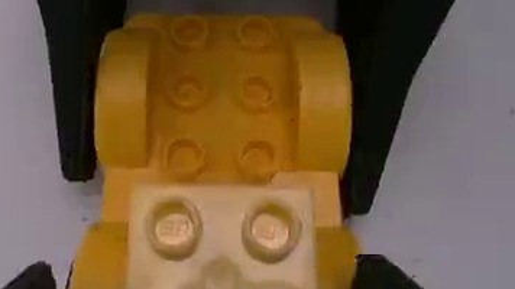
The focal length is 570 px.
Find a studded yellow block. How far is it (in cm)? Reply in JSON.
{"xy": [216, 265], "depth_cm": 9.0}
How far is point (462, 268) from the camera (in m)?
0.13
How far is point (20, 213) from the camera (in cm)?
14.1
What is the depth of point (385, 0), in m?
0.11
